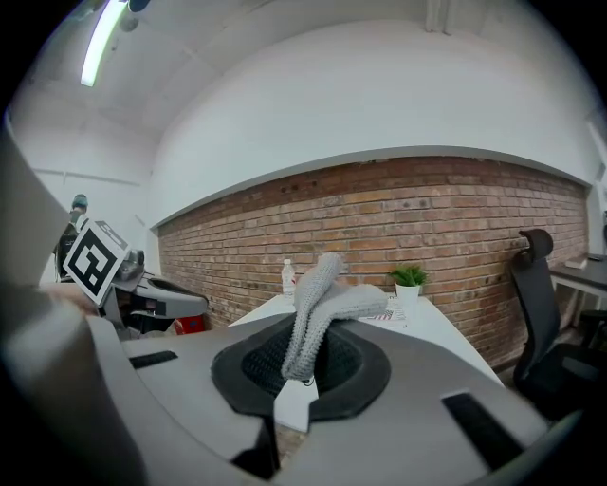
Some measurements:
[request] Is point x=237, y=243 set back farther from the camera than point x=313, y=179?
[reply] Yep.
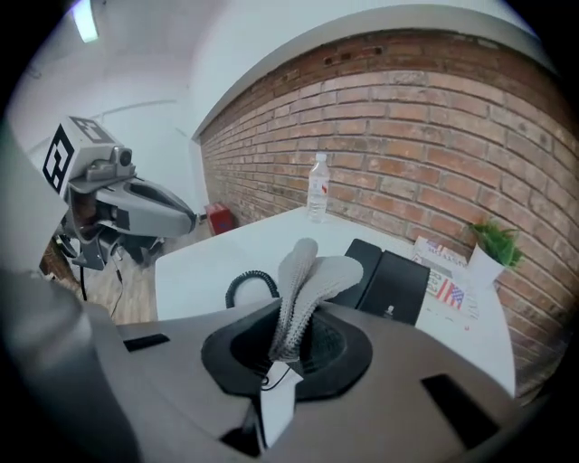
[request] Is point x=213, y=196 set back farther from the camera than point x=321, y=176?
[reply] Yep.
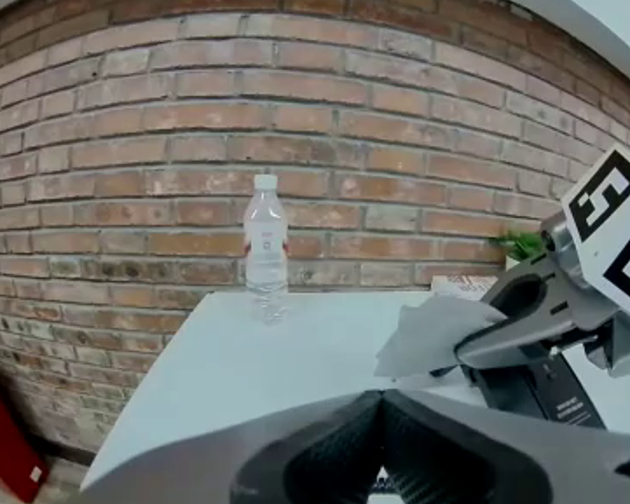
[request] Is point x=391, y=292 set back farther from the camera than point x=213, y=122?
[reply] Yep.
